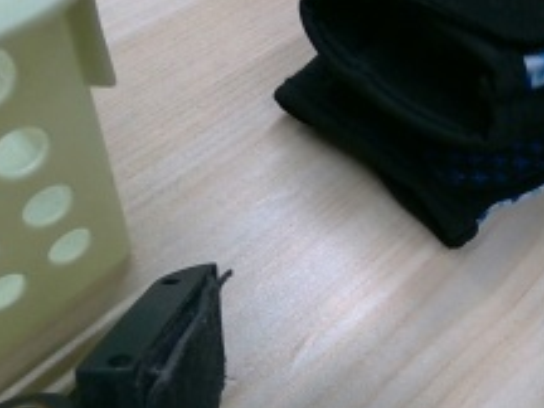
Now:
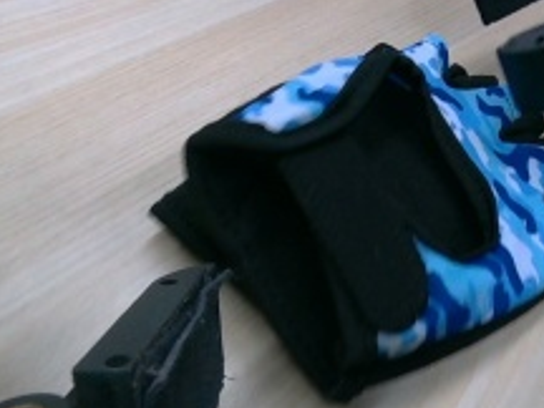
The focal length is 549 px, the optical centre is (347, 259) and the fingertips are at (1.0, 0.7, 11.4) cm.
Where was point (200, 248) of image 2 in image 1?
[324, 121]
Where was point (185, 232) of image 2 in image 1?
[305, 112]
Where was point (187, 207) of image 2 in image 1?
[307, 85]
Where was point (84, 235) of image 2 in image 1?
[219, 122]
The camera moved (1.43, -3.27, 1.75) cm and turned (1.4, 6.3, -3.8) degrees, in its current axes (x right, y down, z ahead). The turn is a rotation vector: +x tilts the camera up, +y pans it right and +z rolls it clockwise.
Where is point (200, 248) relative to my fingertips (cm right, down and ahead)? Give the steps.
Same point in image 1: (324, 121)
Lens distortion: small
With the camera's turn undone = (324, 121) rotated by (-1.4, -6.3, 3.8) degrees = (272, 131)
Shift in y = 131 - 248 = -117 px
Pixels from centre = 131 - 259 = -128 px
Depth = (focal length × move down - pixels from centre × move ahead) / shift = (549 × (-3.27) - (-128) × 1.75) / (-117) = (-1795.23 - (-224)) / (-117) = -1571.23 / (-117) = 13.4 cm
Right of the camera = (x - centre x) × depth / focal length = (200 - 347) × 13.4 / 549 = -3.6 cm
Down from the camera = (y - centre y) × depth / focal length = (248 - 259) × 13.4 / 549 = -0.3 cm
Offset = (right, down, depth) - fingertips = (-3.6, -0.3, 13.4) - (1.0, 0.7, 11.4) = (-4.6, -1.0, 2.0) cm
Would closing now pinch that exact spot? no
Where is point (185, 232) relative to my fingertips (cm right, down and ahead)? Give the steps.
Same point in image 1: (305, 112)
Lens distortion: small
With the camera's turn undone = (305, 112) rotated by (-1.4, -6.3, 3.8) degrees = (254, 120)
Shift in y = 120 - 232 = -112 px
Pixels from centre = 120 - 259 = -139 px
Depth = (focal length × move down - pixels from centre × move ahead) / shift = (549 × (-3.27) - (-139) × 1.75) / (-112) = (-1795.23 - (-243.25)) / (-112) = -1551.98 / (-112) = 13.9 cm
Right of the camera = (x - centre x) × depth / focal length = (185 - 347) × 13.9 / 549 = -4.1 cm
Down from the camera = (y - centre y) × depth / focal length = (232 - 259) × 13.9 / 549 = -0.7 cm
Offset = (right, down, depth) - fingertips = (-4.1, -0.7, 13.9) - (1.0, 0.7, 11.4) = (-5.1, -1.4, 2.5) cm
Would closing now pinch that exact spot? no
